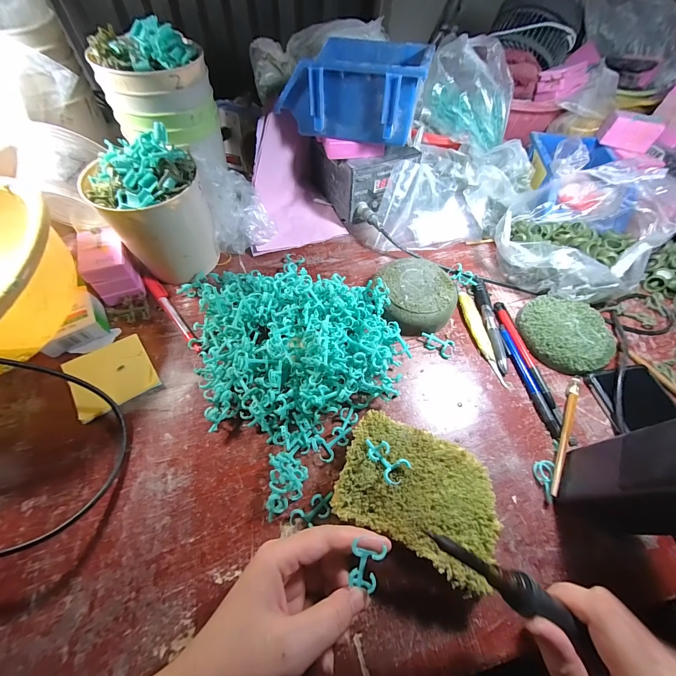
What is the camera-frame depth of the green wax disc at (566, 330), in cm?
36.6
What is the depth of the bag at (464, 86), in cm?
46.9
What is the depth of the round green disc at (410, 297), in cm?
37.7
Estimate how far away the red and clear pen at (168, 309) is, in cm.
36.3
